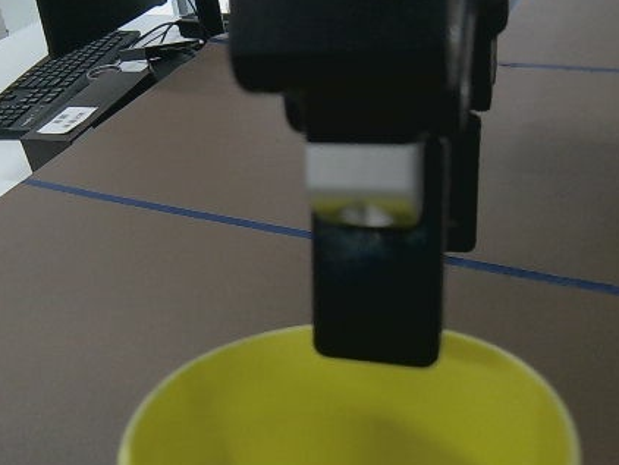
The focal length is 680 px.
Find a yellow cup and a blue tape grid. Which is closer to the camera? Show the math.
Yellow cup: pixel (277, 453), depth ≈ 13.0 cm
Blue tape grid: pixel (531, 275), depth ≈ 52.2 cm
Compare the depths: 13.0 < 52.2
Closer: yellow cup
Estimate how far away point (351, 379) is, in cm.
12.9
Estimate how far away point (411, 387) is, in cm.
12.6
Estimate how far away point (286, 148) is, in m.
0.728
